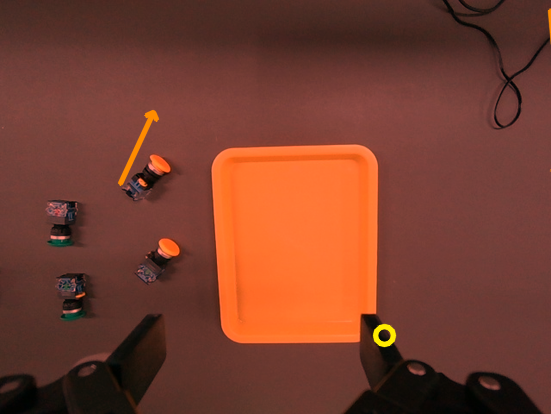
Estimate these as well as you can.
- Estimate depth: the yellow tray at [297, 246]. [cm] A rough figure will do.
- approx. 58 cm
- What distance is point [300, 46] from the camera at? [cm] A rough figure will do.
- approx. 53 cm
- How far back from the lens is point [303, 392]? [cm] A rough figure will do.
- approx. 62 cm
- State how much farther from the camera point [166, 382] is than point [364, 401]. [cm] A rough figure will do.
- approx. 55 cm
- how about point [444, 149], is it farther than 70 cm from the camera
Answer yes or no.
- no
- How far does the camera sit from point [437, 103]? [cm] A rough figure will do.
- approx. 53 cm
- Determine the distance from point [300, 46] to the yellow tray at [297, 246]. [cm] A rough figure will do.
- approx. 33 cm
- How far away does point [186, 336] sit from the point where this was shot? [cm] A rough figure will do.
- approx. 61 cm
